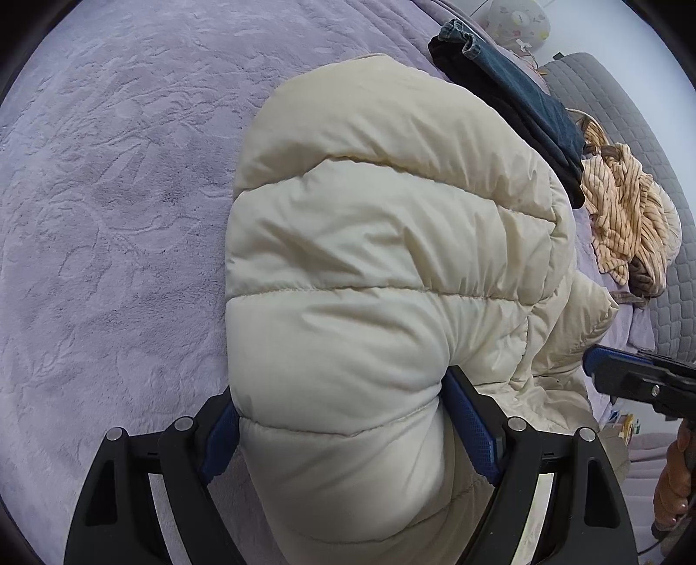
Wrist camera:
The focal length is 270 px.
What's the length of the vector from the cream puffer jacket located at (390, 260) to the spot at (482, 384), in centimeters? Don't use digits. Nine centimetres
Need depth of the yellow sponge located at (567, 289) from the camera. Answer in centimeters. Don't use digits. Can't see any yellow sponge
